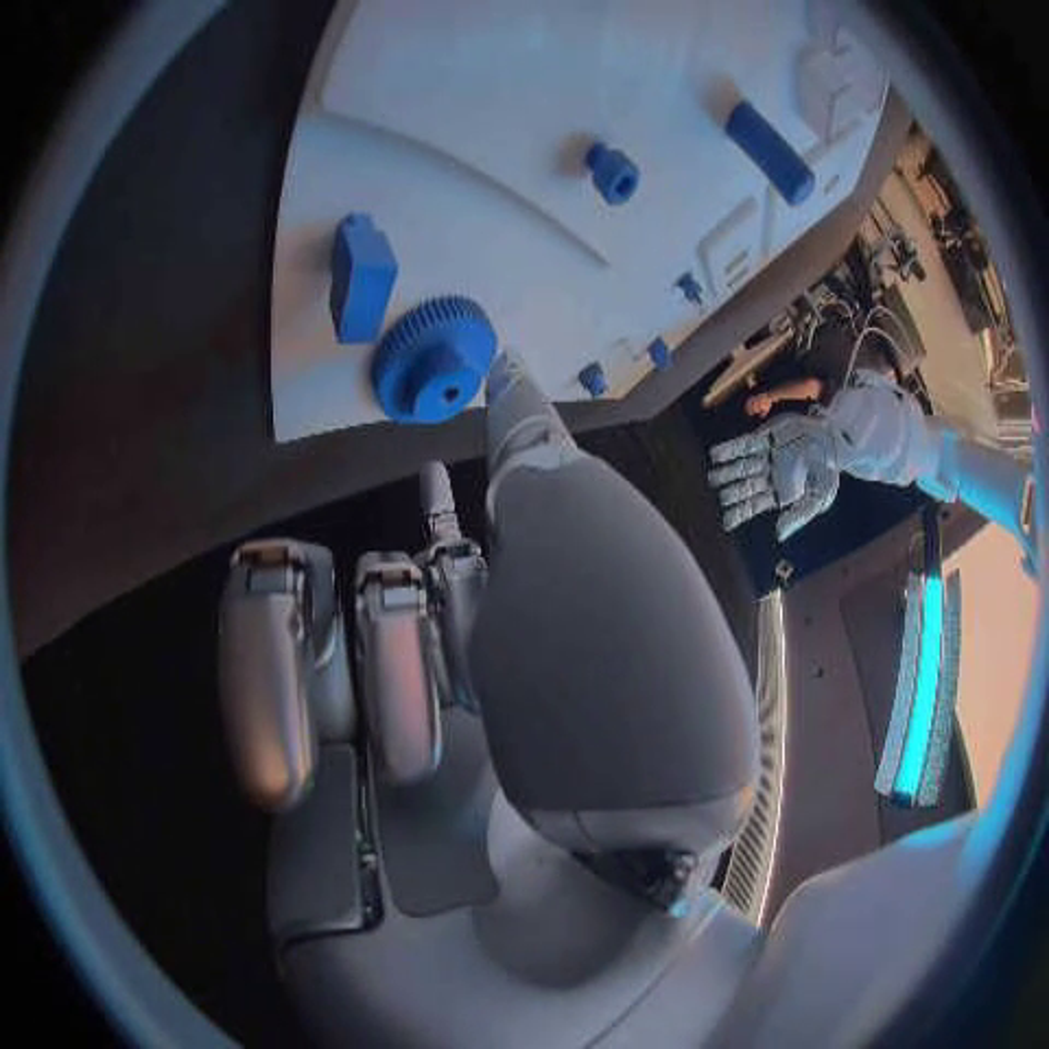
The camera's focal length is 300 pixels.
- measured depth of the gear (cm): 11.2
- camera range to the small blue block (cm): 5.4
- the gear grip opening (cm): 5.7
